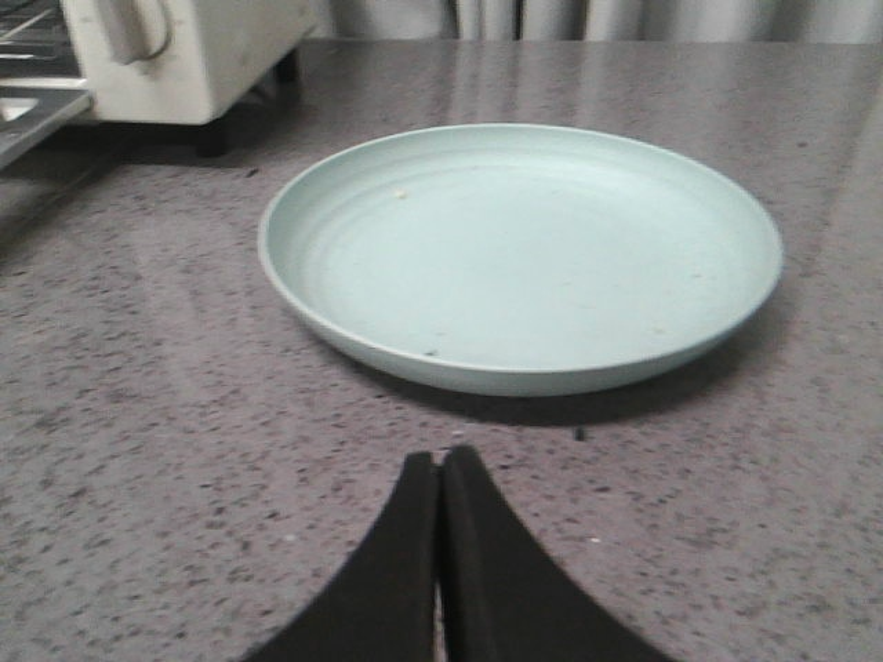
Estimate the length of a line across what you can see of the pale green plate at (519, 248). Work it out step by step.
Physical size ≈ 18.6 cm
Edges: (260, 259), (782, 259)
Size in pixels = 782 - 260 = 522 px
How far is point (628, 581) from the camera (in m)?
0.169
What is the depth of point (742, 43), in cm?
60.0
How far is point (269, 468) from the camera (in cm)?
19.9
